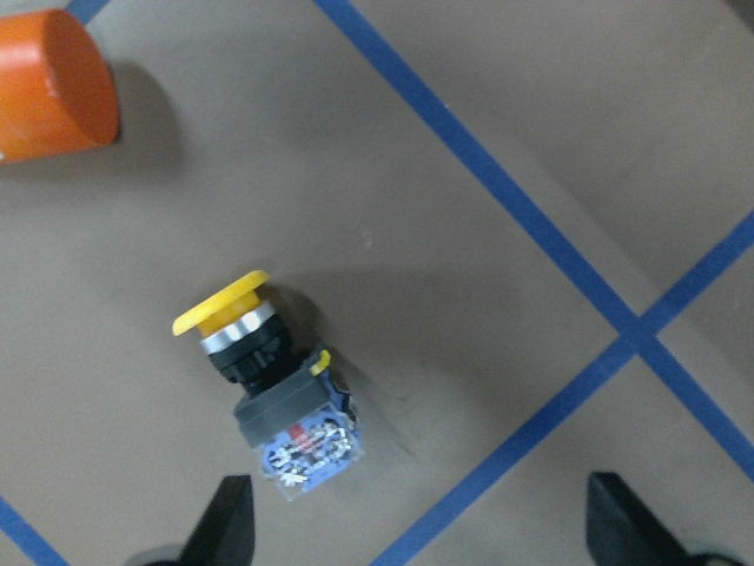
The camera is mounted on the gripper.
Operator: If you cut the photo in half but wanted to keep the orange cylinder seen at (53, 84), which half would you throw away, left or right?
[A] right [B] left
Robot: A
Operator: In the camera image, which side of the yellow button seen at (265, 383), right or left, is the one nearer the gripper?
[A] left [B] right
Robot: B
Operator: Which piece, left or right, would the orange cylinder seen at (53, 84) land in if the picture were sliced top to bottom at a point between the yellow button seen at (265, 383) and the orange cylinder seen at (53, 84)?
[A] right [B] left
Robot: B
